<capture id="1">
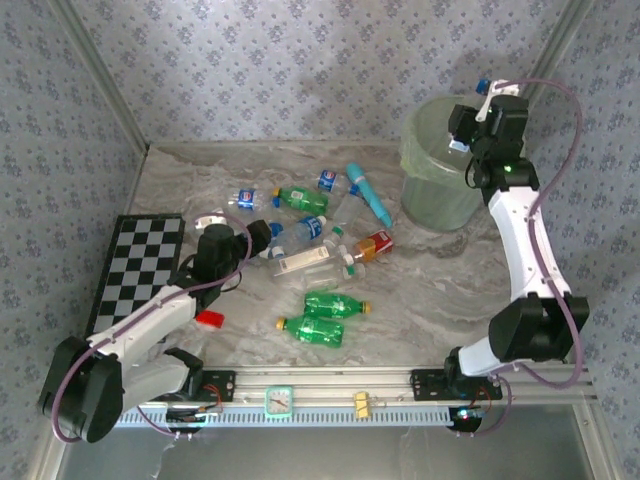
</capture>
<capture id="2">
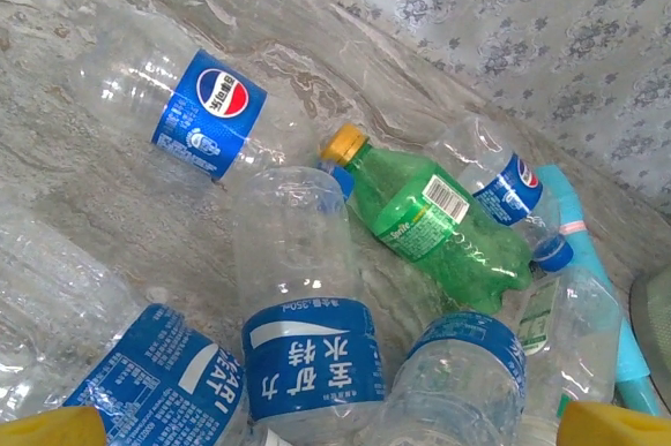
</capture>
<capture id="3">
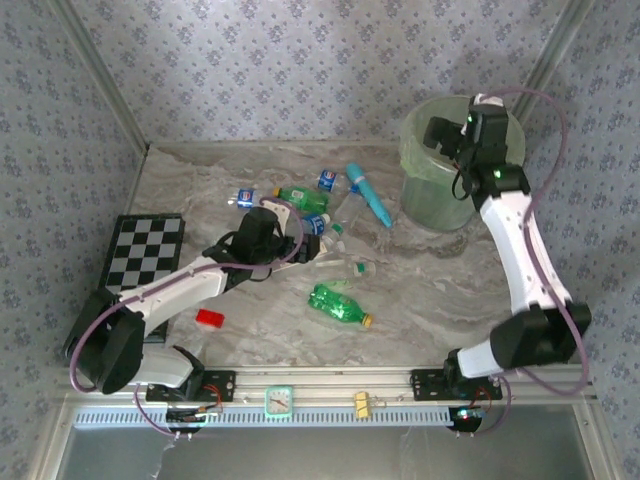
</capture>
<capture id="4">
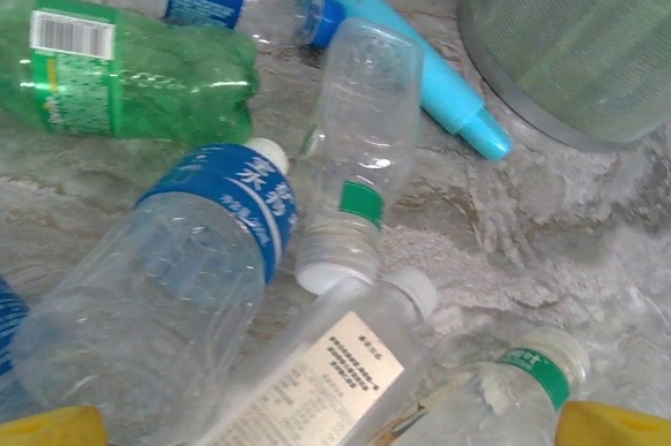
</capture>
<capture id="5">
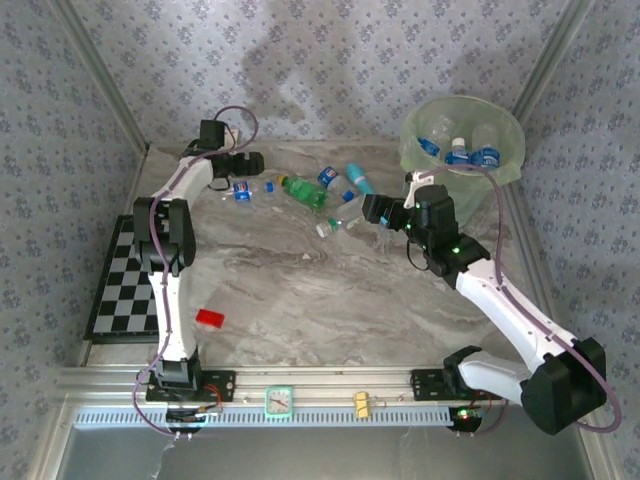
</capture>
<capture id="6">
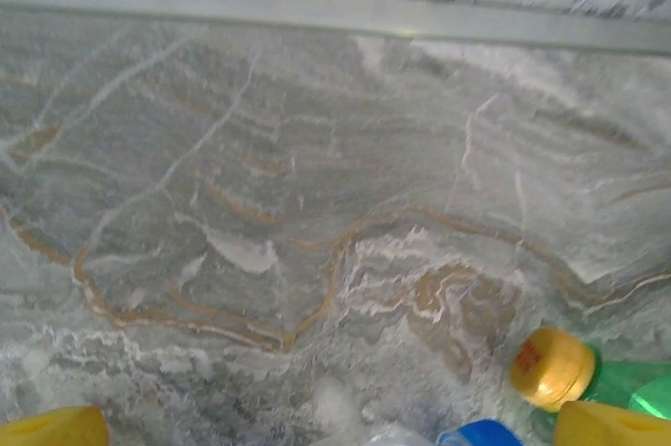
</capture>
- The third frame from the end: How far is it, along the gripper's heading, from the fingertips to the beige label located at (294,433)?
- 51 mm.
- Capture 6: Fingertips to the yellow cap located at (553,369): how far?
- 108 mm.
